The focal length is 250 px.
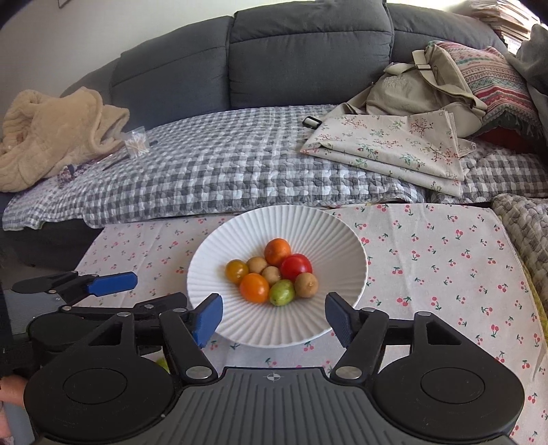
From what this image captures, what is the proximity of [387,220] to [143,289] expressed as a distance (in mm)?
387

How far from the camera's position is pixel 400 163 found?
1.276 feet

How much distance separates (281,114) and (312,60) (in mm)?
228

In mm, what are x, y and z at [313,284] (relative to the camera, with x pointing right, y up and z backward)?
(42, -52, -275)

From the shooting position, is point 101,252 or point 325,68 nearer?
point 101,252

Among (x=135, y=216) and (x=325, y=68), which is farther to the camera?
(x=325, y=68)

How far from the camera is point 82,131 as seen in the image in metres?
0.811

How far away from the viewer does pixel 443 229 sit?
0.326m

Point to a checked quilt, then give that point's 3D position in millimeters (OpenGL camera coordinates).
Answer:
(223, 171), at (-97, 123, -462)

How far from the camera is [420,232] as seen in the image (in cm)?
33.6

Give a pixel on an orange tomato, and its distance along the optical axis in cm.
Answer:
(254, 288), 28.6 cm

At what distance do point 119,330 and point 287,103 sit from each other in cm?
85.0

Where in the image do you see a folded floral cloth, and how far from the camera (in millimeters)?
[387,144], 444 millimeters

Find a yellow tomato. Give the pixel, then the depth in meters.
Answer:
[237,271], 0.301 meters

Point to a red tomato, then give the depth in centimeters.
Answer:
(296, 267), 29.7 centimeters

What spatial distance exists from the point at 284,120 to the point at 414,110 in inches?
14.04

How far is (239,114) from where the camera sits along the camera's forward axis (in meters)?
0.762

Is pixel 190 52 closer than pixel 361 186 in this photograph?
No

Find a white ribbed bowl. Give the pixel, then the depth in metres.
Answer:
(223, 240), 0.351 metres

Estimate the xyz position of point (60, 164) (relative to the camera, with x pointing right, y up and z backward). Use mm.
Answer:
(-956, 325, -802)

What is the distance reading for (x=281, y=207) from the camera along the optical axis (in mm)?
374

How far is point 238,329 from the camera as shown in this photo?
24.9 cm

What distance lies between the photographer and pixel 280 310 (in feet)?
0.921
